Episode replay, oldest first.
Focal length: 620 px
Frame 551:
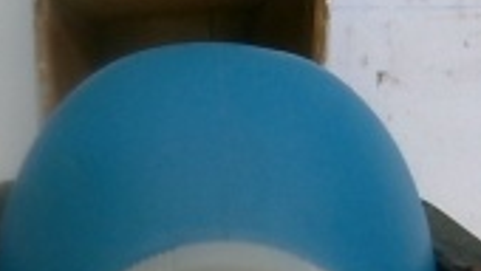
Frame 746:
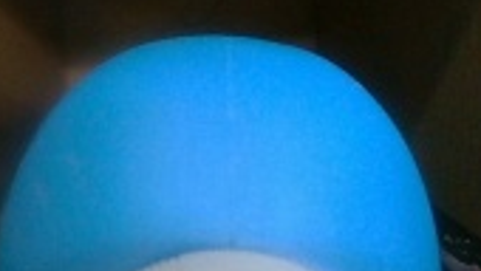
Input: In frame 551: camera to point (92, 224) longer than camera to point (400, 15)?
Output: no
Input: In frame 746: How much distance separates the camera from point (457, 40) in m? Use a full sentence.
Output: Point (457, 40) sits 0.114 m from the camera.
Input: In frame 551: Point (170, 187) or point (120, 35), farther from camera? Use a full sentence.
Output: When point (170, 187) and point (120, 35) are compared by camera distance, the farther is point (120, 35).
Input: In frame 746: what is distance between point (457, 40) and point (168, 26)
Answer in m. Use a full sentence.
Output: distance from point (457, 40) to point (168, 26) is roughly 0.115 m
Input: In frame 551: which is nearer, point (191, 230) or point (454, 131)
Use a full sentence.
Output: Looking at point (191, 230) and point (454, 131), the camera sits closer to point (191, 230).
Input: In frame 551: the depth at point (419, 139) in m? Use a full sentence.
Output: Along the camera's viewing axis, point (419, 139) is 0.395 m out.
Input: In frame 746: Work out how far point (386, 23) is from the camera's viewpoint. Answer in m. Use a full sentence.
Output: The depth of point (386, 23) is 0.150 m.
